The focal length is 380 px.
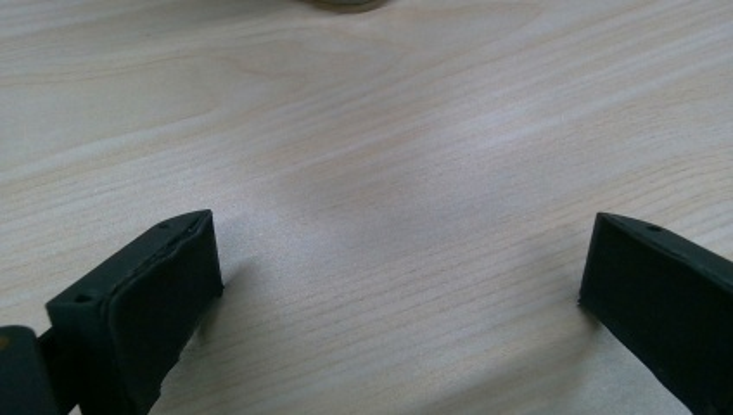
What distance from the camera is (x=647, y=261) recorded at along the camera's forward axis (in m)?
0.069

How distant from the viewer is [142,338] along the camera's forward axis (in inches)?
2.47

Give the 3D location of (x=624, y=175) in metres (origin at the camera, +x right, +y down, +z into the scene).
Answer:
(0.079, -0.010, 0.114)

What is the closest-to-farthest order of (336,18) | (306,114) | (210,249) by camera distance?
(210,249)
(306,114)
(336,18)

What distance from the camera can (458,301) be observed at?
0.321 feet

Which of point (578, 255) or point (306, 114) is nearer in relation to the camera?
point (578, 255)

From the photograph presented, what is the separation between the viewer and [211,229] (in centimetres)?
8.4

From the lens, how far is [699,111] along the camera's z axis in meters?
0.124

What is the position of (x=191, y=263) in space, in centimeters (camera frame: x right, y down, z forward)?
(-3.6, 1.1, 7.6)

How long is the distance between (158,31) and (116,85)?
28 millimetres

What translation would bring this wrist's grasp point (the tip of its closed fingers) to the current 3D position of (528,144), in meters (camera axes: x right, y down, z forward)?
(0.042, -0.028, 0.005)

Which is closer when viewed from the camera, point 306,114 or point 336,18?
point 306,114

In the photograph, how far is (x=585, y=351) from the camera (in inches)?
3.63

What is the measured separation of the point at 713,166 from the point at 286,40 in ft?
0.485

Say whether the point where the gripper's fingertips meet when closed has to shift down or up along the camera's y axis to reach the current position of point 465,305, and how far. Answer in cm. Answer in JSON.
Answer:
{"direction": "down", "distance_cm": 1.8}

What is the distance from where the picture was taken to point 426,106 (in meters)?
0.126

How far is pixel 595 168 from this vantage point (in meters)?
0.115

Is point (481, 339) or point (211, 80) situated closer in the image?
point (481, 339)

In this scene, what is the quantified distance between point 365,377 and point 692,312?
0.066 meters

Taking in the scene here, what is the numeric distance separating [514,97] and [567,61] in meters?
0.028

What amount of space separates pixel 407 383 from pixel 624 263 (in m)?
0.054

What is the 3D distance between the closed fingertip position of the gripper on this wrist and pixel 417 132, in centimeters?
3.3

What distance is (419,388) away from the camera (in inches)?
3.50

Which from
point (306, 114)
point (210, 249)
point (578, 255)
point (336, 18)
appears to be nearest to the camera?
point (210, 249)

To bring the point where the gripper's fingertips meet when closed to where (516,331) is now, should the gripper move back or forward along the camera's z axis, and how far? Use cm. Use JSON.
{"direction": "back", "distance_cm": 1.9}

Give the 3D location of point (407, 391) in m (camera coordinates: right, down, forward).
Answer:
(0.010, 0.044, 0.089)

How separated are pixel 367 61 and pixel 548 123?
66 millimetres
